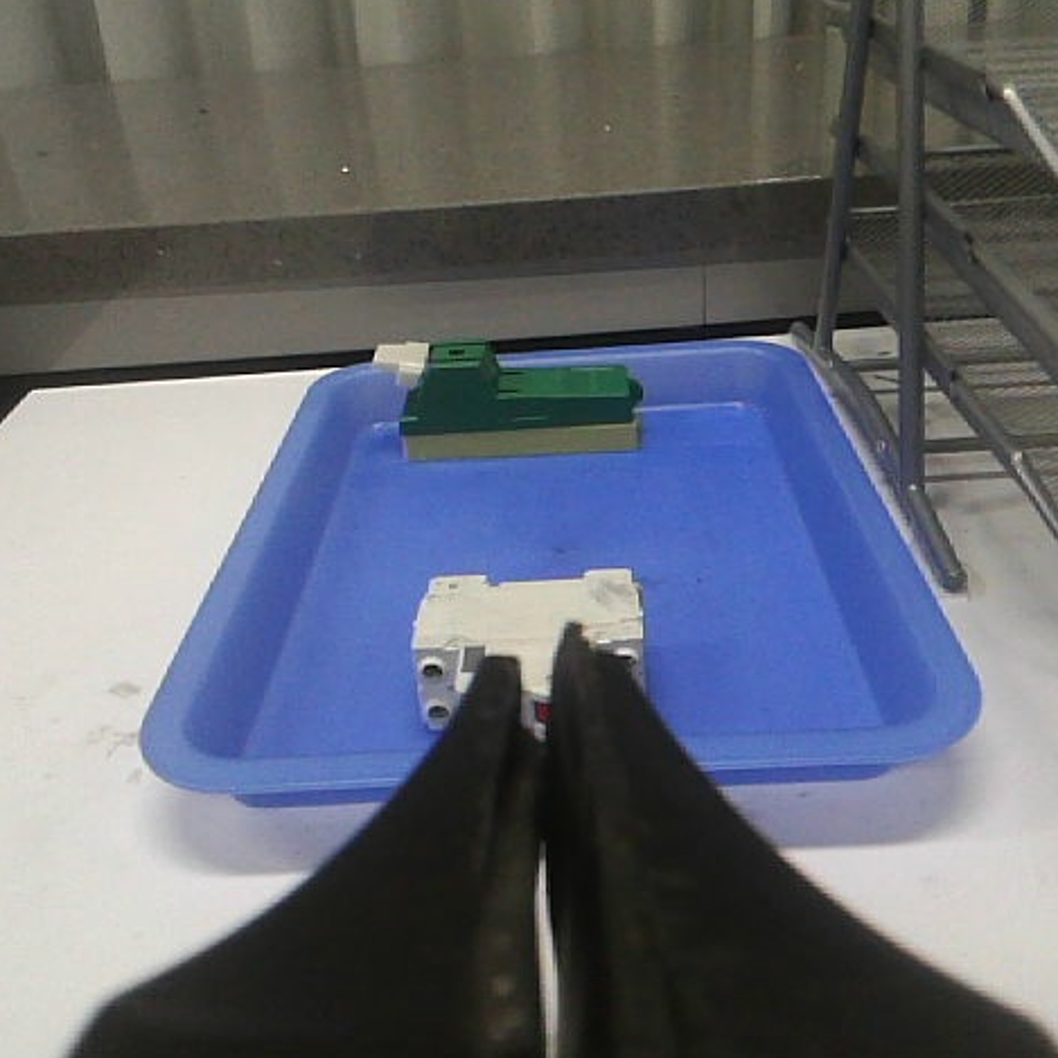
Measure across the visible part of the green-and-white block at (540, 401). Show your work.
True size: about 11.5 cm
Opposite edges: (407, 401), (639, 401)
Size in pixels = 639 - 407 = 232 px
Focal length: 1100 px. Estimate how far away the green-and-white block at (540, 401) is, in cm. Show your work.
Distance = focal length * true size / size in pixels = 1100 * 11.5 / 232 = 54.5 cm
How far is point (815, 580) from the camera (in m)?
0.438
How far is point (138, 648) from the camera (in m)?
0.434
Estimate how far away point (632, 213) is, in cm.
65.0
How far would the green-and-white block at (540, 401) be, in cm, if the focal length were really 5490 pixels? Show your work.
Distance = focal length * true size / size in pixels = 5490 * 11.5 / 232 = 272.1 cm
